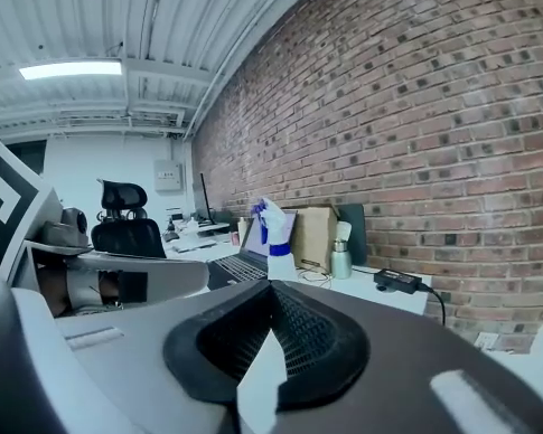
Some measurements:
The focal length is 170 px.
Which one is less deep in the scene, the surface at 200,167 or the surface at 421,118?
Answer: the surface at 421,118
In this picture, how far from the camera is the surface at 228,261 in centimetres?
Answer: 79.4 cm
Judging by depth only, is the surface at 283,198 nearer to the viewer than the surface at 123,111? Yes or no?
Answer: yes
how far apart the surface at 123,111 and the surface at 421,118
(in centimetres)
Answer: 317.0 cm
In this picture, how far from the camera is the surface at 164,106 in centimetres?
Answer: 189.9 cm
